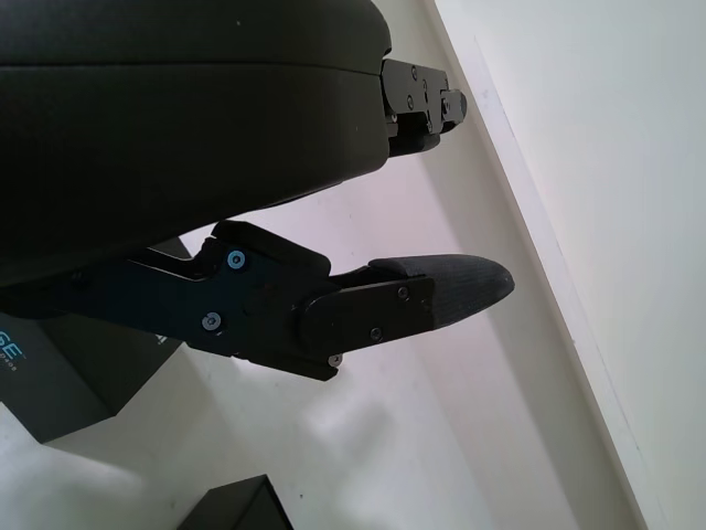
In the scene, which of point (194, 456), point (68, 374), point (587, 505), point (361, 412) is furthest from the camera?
point (587, 505)

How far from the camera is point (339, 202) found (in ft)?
1.449

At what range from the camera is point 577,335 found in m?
0.424

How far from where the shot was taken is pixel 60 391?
13.8 cm

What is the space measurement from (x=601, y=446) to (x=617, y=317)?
16.1 centimetres

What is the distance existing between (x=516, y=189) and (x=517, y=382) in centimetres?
22.7

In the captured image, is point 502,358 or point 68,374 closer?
point 68,374

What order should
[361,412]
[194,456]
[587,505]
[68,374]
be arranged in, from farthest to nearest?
[587,505] > [361,412] > [194,456] > [68,374]

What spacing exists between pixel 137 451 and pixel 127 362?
7.3cm

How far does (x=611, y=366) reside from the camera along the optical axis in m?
0.459

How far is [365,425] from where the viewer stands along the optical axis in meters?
0.374

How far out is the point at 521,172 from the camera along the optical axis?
1.290 feet

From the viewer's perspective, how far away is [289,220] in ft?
1.190

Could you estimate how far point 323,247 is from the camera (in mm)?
398

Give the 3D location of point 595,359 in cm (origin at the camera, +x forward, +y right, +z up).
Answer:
(42.8, 24.2, -9.8)

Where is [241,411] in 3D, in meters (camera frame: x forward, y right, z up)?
(0.259, -0.067, -0.090)

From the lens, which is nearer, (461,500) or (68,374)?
(68,374)

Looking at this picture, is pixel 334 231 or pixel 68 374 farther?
pixel 334 231

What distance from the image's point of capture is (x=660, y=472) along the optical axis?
48.1 centimetres

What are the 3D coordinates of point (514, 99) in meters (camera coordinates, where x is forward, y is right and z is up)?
(0.408, 0.154, 0.152)

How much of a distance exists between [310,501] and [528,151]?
14.10 inches

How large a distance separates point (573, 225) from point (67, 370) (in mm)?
432

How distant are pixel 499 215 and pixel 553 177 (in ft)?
0.203
